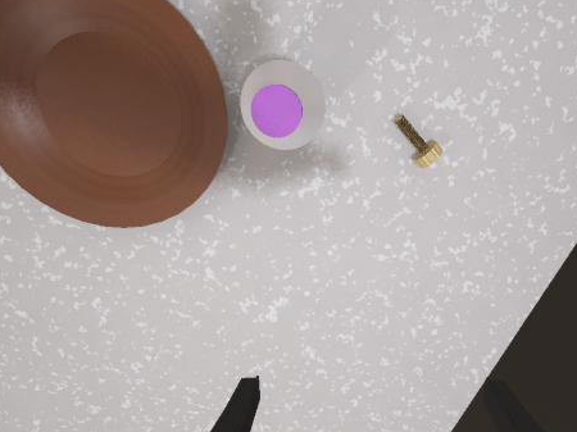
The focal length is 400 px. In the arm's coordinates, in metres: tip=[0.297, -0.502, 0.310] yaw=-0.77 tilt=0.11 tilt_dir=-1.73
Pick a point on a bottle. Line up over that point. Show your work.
Bottle: at (282, 104)
Going straight down, the gripper lands at: (334, 176)
Offset right in the picture ~ -0.037 m
Offset up in the picture ~ 0.081 m
Picture right, in the arm's axes = (cos(yaw), sin(yaw)) = (cos(-0.77), sin(-0.77)) = (0.718, -0.696)
Picture up, in the arm's axes = (-sin(yaw), cos(yaw)) = (0.696, 0.718)
Move = offset right * picture right + offset up * picture up = -0.037 * (0.718, -0.696) + 0.081 * (0.696, 0.718) = (0.030, 0.084) m
New position = tip + move = (0.297, -0.502) + (0.030, 0.084) = (0.327, -0.418) m
Length of the move = sqrt(0.030**2 + 0.084**2) = 0.089 m
Lined up already (within 0.02 m)? 0.089 >= 0.02, so no
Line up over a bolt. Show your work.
Bolt: at (419, 144)
Going straight down, the gripper lands at: (334, 176)
Offset right in the picture ~ 0.085 m
Offset up in the picture ~ 0.037 m
Picture right, in the arm's axes = (cos(yaw), sin(yaw)) = (cos(-0.77), sin(-0.77)) = (0.718, -0.696)
Picture up, in the arm's axes = (-sin(yaw), cos(yaw)) = (0.696, 0.718)
Move = offset right * picture right + offset up * picture up = 0.085 * (0.718, -0.696) + 0.037 * (0.696, 0.718) = (0.087, -0.033) m
New position = tip + move = (0.297, -0.502) + (0.087, -0.033) = (0.384, -0.535) m
Length of the move = sqrt(0.087**2 + (-0.033)**2) = 0.093 m
Lined up already (within 0.02 m)? 0.093 >= 0.02, so no
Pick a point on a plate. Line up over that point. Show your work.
Plate: at (99, 95)
Going straight down, the gripper lands at: (334, 176)
Offset right in the picture ~ -0.224 m
Offset up in the picture ~ 0.080 m
Picture right, in the arm's axes = (cos(yaw), sin(yaw)) = (cos(-0.77), sin(-0.77)) = (0.718, -0.696)
Picture up, in the arm's axes = (-sin(yaw), cos(yaw)) = (0.696, 0.718)
Move = offset right * picture right + offset up * picture up = -0.224 * (0.718, -0.696) + 0.080 * (0.696, 0.718) = (-0.105, 0.213) m
New position = tip + move = (0.297, -0.502) + (-0.105, 0.213) = (0.192, -0.289) m
Length of the move = sqrt((-0.105)**2 + 0.213**2) = 0.237 m
Lined up already (within 0.02 m)? 0.237 >= 0.02, so no
